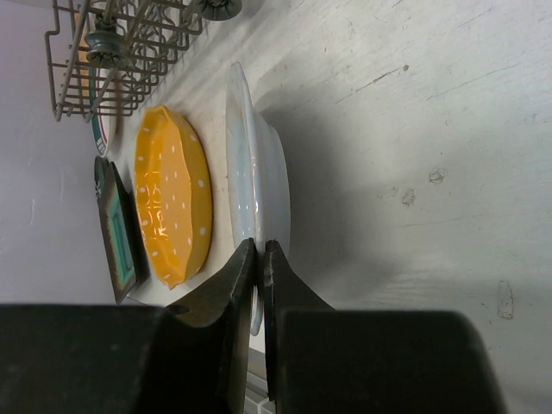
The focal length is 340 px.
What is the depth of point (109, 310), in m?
0.034
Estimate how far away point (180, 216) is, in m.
0.354
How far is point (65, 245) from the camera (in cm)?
75.2
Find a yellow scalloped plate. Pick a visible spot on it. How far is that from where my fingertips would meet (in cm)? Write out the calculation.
Where the fingertips would meet: pixel (261, 249), depth: about 14.9 cm
Yellow scalloped plate: pixel (171, 172), depth: about 36.6 cm
Ahead = object depth - fingertip depth = 36.6 - 14.9 = 21.7 cm
Right of the fingertips: about -10.8 cm
Down from the fingertips: about -5.9 cm
Total distance = sqrt(ahead^2 + right^2 + down^2) = sqrt(21.7^2 + (-10.8)^2 + (-5.9)^2) = 24.9 cm
